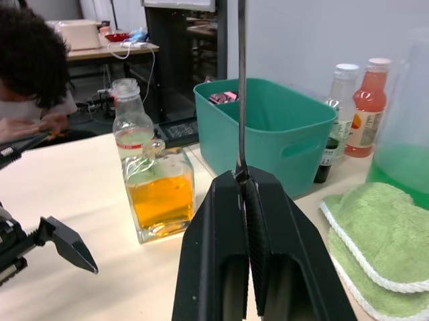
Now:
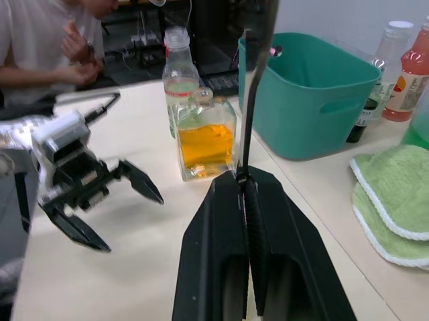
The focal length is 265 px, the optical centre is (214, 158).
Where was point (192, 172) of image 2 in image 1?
[150, 232]
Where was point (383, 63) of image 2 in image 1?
[337, 103]
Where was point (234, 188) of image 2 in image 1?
on the gripper
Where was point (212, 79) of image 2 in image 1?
[171, 127]
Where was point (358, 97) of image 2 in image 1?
[318, 138]
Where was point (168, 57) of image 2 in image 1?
[117, 108]
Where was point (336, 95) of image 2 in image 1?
[296, 138]
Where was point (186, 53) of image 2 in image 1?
[136, 102]
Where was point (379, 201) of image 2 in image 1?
[356, 248]
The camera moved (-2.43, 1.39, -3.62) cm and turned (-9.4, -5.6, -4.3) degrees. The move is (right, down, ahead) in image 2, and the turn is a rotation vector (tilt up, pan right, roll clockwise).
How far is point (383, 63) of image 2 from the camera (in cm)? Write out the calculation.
Match in image 1: (337, 103)
Lens distortion: small
With the camera's turn undone = (337, 103) rotated by (9.4, 5.6, 4.3) degrees = (383, 63)
Disparity in x = 383 - 383 = 0 px, too small to triangulate
Depth ≈ 46.6 cm
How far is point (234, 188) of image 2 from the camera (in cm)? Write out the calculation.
Match in image 1: it moves with the camera, so can't triangulate
Depth ≈ 7.7 cm
